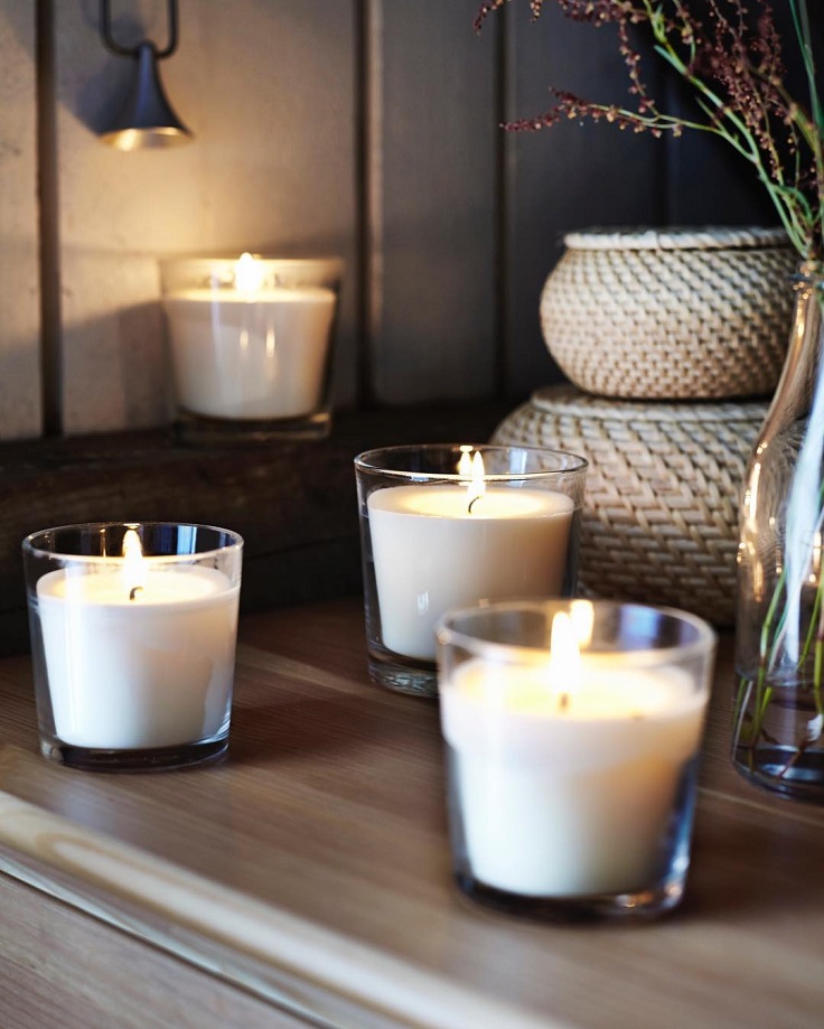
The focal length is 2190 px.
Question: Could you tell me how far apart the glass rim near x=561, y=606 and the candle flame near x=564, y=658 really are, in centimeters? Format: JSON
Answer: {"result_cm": 3.7}

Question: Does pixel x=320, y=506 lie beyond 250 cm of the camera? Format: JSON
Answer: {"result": false}

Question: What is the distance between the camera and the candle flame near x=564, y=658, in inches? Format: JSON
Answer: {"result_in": 25.8}

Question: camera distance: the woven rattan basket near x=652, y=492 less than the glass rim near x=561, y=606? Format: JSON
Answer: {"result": false}

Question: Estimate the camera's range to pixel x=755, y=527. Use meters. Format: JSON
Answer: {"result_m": 0.813}

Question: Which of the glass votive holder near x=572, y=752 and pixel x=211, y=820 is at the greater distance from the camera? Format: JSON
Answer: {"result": "pixel x=211, y=820"}

